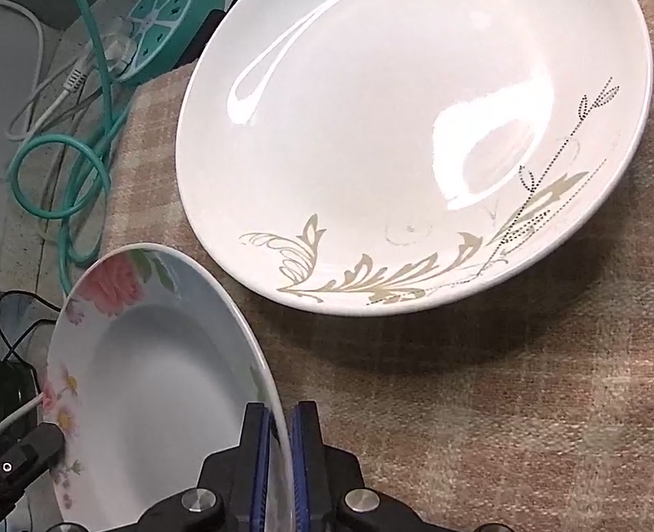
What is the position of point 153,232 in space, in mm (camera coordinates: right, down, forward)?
(-91, -19, 215)

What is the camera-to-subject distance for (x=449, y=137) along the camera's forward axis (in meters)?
0.143

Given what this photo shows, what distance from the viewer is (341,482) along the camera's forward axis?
0.282 feet

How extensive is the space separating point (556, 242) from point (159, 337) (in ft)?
0.541

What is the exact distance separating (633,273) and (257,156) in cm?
14.4

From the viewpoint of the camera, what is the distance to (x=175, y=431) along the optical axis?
0.584ft

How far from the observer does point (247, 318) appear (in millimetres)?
170

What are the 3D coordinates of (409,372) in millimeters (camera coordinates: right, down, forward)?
(27, 33, 133)

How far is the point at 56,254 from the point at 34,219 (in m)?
0.060

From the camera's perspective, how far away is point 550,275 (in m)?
0.116

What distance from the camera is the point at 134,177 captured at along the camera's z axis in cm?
23.3

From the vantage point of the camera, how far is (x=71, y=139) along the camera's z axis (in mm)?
254

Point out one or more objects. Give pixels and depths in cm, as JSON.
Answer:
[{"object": "checked cloth", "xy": [560, 377], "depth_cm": 10.9}]

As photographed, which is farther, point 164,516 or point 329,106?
point 329,106

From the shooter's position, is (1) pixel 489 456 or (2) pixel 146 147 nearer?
(1) pixel 489 456

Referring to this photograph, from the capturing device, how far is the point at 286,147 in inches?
7.02

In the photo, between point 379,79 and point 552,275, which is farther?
point 379,79
